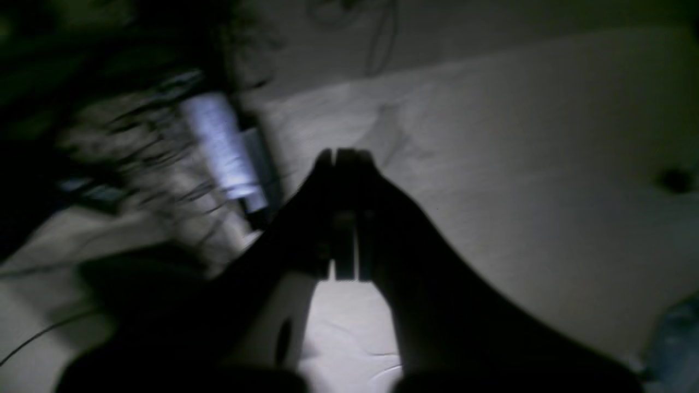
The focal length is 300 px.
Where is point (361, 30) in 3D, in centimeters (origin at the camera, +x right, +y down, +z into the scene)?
(0.6, -8.9, 16.1)

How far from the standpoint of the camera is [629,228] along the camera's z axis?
24.5 cm

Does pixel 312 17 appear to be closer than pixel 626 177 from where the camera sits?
Yes

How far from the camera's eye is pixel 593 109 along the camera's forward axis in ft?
0.64

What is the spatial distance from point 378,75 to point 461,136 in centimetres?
6.8

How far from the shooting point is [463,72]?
0.18m

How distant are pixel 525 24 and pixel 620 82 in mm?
81

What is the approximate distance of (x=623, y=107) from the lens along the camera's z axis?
0.20m

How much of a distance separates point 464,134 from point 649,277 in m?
0.25

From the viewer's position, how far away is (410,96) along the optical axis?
179mm

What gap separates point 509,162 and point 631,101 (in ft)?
0.29

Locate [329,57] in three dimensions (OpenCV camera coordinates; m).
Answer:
(-0.012, -0.077, 0.165)

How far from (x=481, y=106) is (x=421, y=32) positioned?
0.06 m

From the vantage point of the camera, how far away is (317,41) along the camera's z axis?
0.16 meters

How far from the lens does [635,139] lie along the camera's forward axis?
20.9cm

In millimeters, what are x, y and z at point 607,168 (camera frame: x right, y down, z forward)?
(188, -20, 217)

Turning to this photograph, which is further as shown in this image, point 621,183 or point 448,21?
point 621,183

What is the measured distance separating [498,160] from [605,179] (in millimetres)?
92

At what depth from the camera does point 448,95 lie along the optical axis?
0.18 meters

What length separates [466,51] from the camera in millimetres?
171
